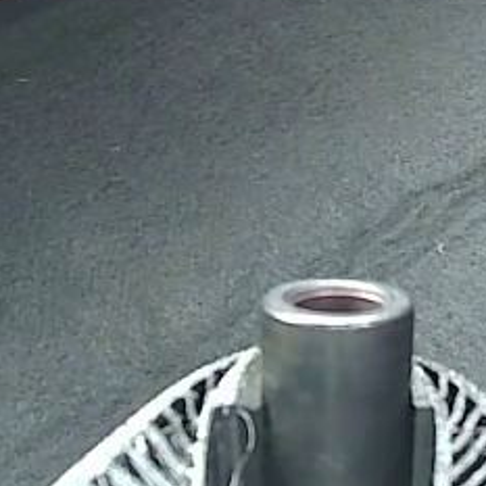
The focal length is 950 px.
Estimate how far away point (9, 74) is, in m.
0.319
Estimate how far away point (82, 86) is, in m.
0.311
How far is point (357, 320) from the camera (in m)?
0.114
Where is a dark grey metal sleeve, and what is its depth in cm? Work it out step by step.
Position in the image: (334, 455)
Edges: (259, 438), (414, 438)
Span in pixels = 414 − 259 = 155 px
Physical span ≈ 2.0 cm
Depth = focal length × physical span ÷ span in pixels = 950 × 2.0 ÷ 155 = 12.3 cm
